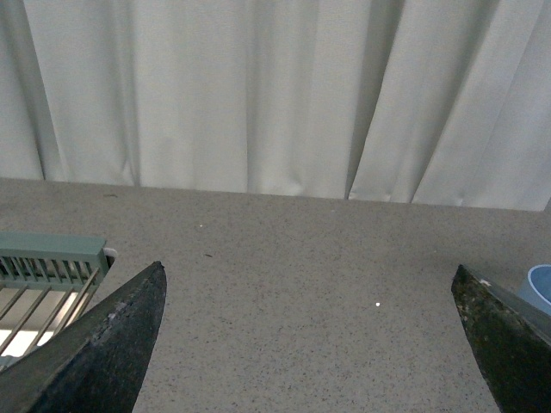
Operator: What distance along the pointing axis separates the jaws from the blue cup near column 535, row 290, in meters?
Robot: 0.181 m
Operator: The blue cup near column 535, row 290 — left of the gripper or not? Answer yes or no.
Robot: no
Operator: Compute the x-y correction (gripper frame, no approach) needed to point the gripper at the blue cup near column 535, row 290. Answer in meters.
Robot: right by 0.255 m, down by 0.176 m
